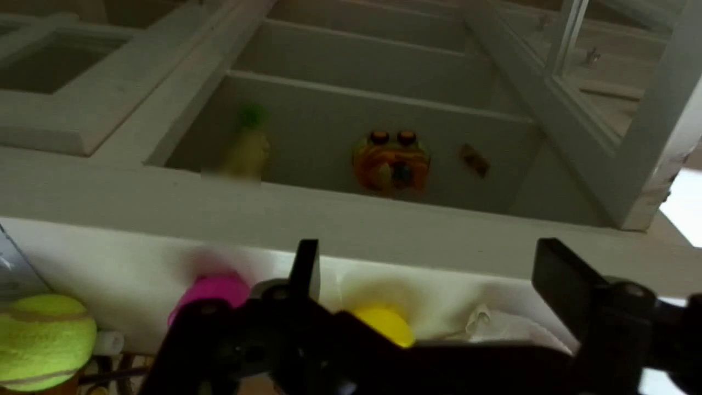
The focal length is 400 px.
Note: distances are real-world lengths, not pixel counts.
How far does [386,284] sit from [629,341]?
0.20 metres

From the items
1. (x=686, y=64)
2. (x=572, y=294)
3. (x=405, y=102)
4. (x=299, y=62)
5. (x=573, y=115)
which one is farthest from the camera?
(x=299, y=62)

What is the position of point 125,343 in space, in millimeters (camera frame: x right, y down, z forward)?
(-185, 117, 328)

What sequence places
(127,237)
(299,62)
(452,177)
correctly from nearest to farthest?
(127,237), (452,177), (299,62)

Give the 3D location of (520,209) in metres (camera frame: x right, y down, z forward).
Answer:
(0.289, 0.018, 0.695)

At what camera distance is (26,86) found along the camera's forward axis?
0.45 metres

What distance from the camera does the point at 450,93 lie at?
2.966 ft

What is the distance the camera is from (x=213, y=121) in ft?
2.09

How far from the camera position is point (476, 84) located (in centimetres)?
89.1

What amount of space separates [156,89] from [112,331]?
26.3 cm

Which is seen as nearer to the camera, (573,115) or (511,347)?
(511,347)

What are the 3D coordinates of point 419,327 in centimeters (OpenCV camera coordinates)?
(5.2, 9.9, 31.1)

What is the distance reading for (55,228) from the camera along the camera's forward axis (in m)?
0.26

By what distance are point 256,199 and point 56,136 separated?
19.2cm

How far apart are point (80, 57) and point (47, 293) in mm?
352

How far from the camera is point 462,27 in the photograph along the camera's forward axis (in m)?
1.09

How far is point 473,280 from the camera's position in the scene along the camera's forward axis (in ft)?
0.92

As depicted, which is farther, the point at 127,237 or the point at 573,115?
the point at 573,115

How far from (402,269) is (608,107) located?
388mm

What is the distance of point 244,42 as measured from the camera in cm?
65.5

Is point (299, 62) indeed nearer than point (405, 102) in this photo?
No

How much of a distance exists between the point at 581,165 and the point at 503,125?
19.4 cm

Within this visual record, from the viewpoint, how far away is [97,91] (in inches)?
15.92
